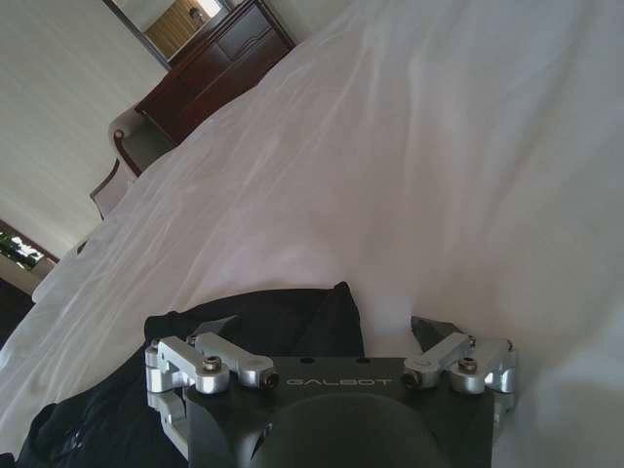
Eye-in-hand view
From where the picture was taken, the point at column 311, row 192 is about 33.0 centimeters away.
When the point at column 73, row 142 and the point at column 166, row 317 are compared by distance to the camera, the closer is the point at column 166, row 317.
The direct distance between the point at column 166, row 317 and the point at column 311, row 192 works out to 15.7 centimeters.
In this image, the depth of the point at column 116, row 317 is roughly 42.4 centimeters.
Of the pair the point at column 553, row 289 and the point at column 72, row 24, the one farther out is the point at column 72, row 24.
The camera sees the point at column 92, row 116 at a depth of 319.9 centimeters.
